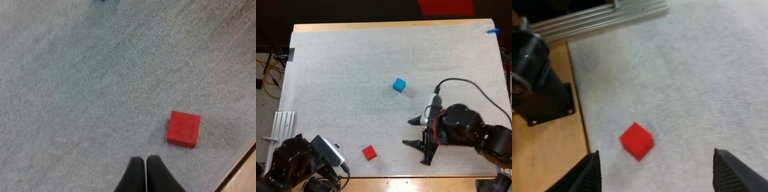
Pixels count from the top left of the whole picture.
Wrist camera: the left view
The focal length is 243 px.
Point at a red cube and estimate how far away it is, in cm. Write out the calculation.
Pixel: (183, 129)
Edges: (167, 127), (198, 132)
Span in pixels = √((198 − 167)² + (132 − 127)²) = 31 px
Real span ≈ 4.0 cm
Depth = focal length × real span ÷ span in pixels = 243 × 4.0 ÷ 31 = 31.4 cm
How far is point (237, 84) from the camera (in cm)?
37.1
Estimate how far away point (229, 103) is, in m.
0.364
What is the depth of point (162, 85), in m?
0.389
